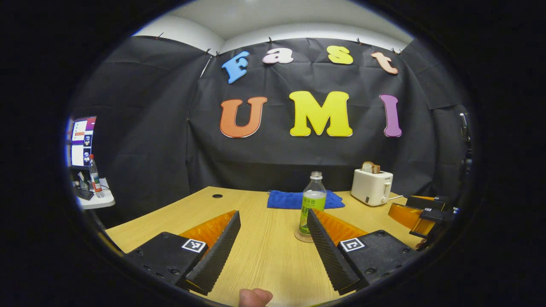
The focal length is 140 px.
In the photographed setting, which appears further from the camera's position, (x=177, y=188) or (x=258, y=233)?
(x=177, y=188)

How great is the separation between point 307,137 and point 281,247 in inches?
22.02

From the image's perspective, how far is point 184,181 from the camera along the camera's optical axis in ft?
2.238

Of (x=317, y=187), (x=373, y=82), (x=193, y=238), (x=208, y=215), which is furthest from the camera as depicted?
(x=373, y=82)

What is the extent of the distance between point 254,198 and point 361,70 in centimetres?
110.8

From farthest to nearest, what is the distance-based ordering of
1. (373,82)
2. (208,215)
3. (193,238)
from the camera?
(373,82)
(208,215)
(193,238)

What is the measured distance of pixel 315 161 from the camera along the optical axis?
64.4cm

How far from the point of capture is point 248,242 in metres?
0.275

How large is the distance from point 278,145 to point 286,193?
279 millimetres

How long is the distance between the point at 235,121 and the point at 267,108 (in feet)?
0.657

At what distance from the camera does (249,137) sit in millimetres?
712

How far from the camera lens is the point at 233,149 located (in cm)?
71.7

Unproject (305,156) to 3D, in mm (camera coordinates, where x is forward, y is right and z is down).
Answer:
(653, 162, 8)

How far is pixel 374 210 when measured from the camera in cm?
38.3

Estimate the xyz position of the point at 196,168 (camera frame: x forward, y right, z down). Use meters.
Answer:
(0.748, -0.476, 0.092)

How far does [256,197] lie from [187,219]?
13.72 inches

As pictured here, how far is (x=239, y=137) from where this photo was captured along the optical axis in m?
0.721

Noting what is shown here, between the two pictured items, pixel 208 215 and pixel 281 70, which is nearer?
pixel 208 215

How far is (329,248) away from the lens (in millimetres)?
67

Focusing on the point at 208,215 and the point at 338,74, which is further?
the point at 338,74

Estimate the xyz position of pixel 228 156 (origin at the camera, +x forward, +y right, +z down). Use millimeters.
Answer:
(719, -245, 9)

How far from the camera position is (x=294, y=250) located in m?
0.244

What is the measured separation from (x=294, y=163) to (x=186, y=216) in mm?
547
